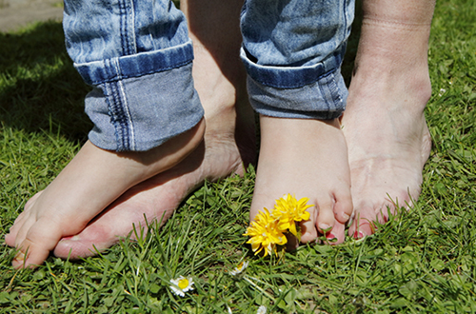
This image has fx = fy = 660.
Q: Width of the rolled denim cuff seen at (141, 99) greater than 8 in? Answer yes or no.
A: No
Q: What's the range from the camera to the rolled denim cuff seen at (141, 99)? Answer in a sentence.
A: I'd estimate 20.6 in.
